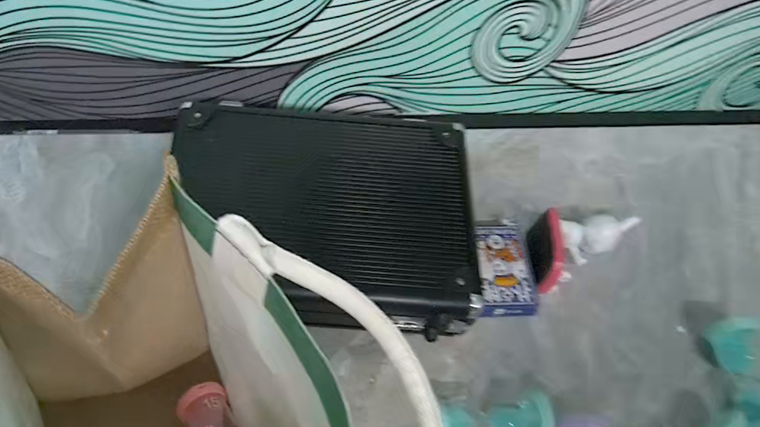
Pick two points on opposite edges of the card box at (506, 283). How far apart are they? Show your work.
Real size ≈ 9.4 cm
Opposite edges: (503, 223), (509, 316)
Size in pixels = √((509 − 503)² + (316 − 223)²) = 93 px
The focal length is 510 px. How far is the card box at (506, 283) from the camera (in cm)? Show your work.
Depth = focal length × real size ÷ size in pixels = 510 × 9.4 ÷ 93 = 51.5 cm
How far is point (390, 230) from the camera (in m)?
0.475
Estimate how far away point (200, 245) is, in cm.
28.7
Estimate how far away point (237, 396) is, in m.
0.384
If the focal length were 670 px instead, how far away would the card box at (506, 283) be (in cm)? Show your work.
Depth = focal length × real size ÷ size in pixels = 670 × 9.4 ÷ 93 = 67.7 cm
